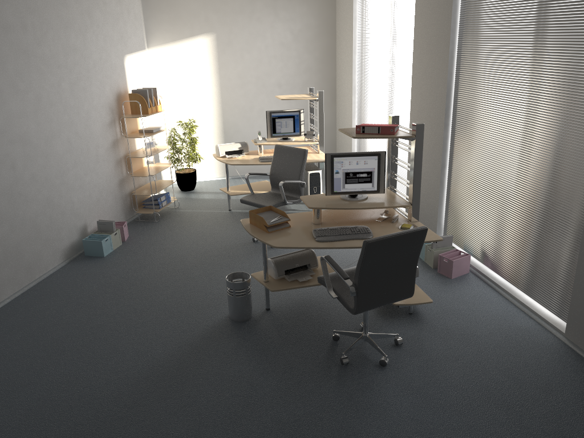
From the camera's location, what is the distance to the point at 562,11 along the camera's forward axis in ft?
11.9

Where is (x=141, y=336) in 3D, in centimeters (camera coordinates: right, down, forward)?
(-123, 96, 412)

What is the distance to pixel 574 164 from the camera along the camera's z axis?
368 cm

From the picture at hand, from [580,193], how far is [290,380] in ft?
8.13

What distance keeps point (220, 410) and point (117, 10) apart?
16.8 feet

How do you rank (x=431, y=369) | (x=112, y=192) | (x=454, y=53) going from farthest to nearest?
(x=112, y=192) > (x=454, y=53) > (x=431, y=369)

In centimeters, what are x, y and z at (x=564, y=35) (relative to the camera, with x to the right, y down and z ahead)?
(196, -132, 364)

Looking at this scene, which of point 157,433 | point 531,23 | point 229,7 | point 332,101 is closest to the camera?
point 157,433

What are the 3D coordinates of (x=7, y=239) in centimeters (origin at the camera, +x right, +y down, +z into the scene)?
(-266, 19, 472)

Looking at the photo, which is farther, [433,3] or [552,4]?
[433,3]

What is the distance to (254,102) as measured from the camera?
27.3 feet

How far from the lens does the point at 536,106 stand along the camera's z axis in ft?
13.1

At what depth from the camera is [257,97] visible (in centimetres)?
829

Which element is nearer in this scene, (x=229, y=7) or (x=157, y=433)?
(x=157, y=433)

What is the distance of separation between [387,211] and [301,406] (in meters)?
1.88

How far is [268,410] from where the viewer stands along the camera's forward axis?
3261mm

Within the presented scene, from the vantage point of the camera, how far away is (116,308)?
457 centimetres

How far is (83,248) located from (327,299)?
9.92ft

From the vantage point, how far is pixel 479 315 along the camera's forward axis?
13.9 feet

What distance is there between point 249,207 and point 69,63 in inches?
114

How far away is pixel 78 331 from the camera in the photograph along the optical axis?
4.22 meters

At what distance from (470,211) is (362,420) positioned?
2.71m

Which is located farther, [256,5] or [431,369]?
[256,5]
